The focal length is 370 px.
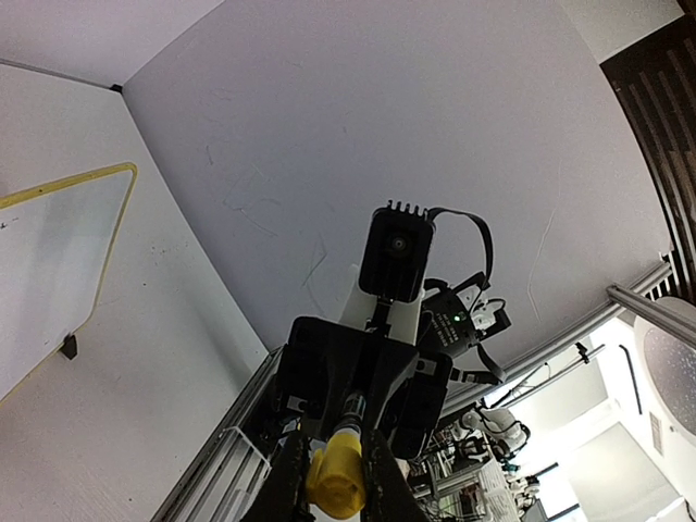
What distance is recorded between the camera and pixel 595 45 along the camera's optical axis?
1.351 m

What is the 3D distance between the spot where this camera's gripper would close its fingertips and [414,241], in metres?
0.130

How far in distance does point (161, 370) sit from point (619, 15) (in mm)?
2175

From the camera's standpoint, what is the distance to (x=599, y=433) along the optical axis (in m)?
3.965

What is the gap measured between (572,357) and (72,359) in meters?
3.125

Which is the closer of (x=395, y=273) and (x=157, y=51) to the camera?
(x=395, y=273)

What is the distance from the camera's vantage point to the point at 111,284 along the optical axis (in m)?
0.467

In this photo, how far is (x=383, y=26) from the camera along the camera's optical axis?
674mm

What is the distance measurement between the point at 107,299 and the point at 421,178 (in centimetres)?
59.7

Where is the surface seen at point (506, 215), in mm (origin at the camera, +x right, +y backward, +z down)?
(341, -700, -79)

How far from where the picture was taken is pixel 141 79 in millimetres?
763

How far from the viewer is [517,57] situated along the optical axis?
2.098 feet

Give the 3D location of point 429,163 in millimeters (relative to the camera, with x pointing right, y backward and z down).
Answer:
(180, -709, -181)

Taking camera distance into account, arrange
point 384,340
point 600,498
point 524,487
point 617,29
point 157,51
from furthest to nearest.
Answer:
point 600,498
point 524,487
point 617,29
point 157,51
point 384,340

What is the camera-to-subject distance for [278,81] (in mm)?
726

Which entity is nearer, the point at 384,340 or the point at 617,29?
the point at 384,340

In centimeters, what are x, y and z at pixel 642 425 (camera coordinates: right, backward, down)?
(391.5, -329.8, 220.6)

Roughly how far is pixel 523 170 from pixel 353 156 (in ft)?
1.152

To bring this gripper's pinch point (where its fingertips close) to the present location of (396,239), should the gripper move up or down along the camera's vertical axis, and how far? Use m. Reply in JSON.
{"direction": "up", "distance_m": 0.060}

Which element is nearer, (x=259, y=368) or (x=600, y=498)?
(x=259, y=368)

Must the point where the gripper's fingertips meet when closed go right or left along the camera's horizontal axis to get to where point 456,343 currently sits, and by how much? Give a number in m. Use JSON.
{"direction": "right", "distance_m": 0.095}

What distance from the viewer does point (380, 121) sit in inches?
27.98

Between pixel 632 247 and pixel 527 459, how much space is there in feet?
16.335

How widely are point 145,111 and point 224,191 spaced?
0.305 m

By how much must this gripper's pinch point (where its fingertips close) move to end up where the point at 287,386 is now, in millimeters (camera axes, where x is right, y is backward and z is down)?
(-31, -116, 26)

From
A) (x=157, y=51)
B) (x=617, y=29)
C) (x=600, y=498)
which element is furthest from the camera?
(x=600, y=498)

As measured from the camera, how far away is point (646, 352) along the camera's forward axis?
7.886 feet
